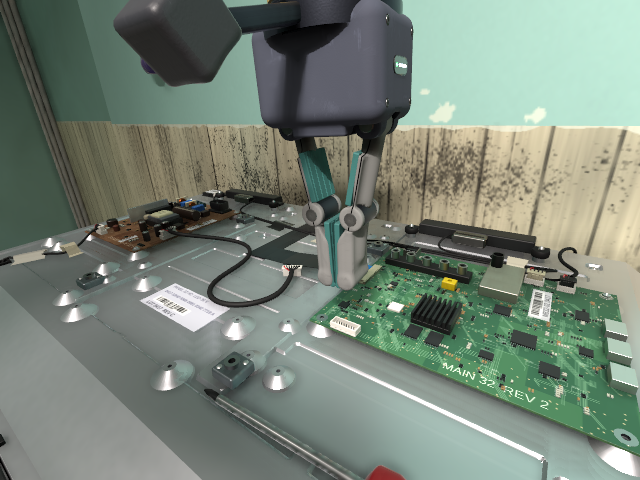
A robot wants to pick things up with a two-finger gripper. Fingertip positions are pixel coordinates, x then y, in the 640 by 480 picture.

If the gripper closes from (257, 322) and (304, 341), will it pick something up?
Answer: No

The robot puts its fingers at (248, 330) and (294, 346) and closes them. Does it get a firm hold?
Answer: No

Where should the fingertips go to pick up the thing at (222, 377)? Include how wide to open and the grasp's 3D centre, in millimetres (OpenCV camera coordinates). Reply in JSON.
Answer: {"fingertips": [[221, 353], [264, 382]], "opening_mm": 43, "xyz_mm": [-51, 83, 214]}

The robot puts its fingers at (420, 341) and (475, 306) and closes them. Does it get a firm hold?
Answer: Yes

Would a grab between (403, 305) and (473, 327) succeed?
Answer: Yes

